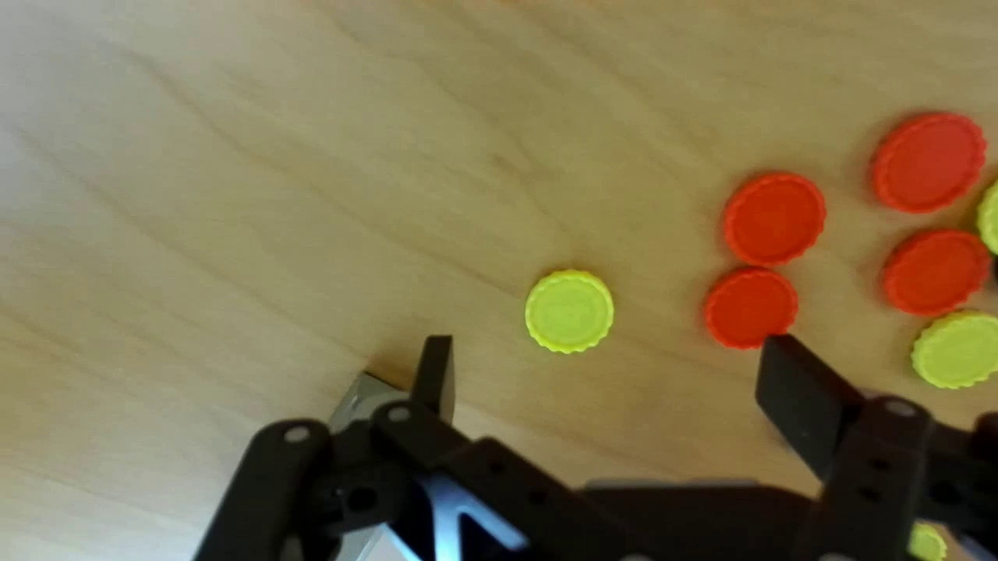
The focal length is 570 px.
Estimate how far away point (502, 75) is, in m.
0.174
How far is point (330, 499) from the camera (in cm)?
10.9
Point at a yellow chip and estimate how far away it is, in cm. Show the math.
Location: (570, 302)
Endpoints: (526, 317), (613, 305)
Size in the image = √((613 − 526)² + (317 − 305)²) = 88 px
Actual size ≈ 3.1 cm
Depth = focal length × actual size / size in the image = 570 × 3.1 / 88 = 20.1 cm
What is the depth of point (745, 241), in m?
0.191
